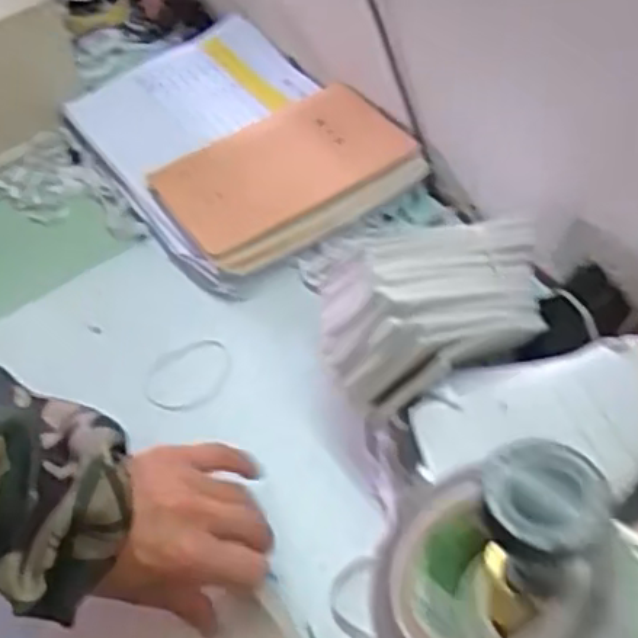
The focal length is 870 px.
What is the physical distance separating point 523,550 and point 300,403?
47.4 centimetres

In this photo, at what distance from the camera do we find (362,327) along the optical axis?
548mm

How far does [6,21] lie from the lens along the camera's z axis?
0.767 meters

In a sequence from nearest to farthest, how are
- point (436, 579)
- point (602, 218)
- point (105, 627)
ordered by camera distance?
point (436, 579) < point (105, 627) < point (602, 218)

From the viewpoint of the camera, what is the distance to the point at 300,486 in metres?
0.590

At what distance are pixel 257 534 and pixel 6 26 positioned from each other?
1.757 feet

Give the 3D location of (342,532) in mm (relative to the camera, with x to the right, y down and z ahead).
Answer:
(14, 136, 564)

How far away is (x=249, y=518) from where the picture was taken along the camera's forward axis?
0.493 meters

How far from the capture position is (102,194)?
2.622 feet

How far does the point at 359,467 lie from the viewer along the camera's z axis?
58.8 centimetres

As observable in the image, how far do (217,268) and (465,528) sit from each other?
1.689 feet

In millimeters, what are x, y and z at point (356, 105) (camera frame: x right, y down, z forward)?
(32, -192, 773)

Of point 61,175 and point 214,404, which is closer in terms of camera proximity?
point 214,404

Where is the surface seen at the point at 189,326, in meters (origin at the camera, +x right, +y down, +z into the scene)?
(-0.103, 0.005, 0.684)

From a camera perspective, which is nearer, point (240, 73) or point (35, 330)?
point (35, 330)

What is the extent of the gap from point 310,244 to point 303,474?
0.660ft

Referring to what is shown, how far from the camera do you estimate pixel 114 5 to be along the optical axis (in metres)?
0.999

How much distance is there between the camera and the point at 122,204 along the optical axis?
0.787m

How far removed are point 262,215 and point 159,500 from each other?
29.9 cm

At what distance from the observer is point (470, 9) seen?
0.683 meters

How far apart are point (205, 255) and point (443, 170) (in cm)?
22.4

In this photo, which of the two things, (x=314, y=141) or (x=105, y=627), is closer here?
(x=105, y=627)

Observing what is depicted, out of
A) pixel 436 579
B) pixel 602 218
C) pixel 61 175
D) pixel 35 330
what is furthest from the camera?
pixel 61 175
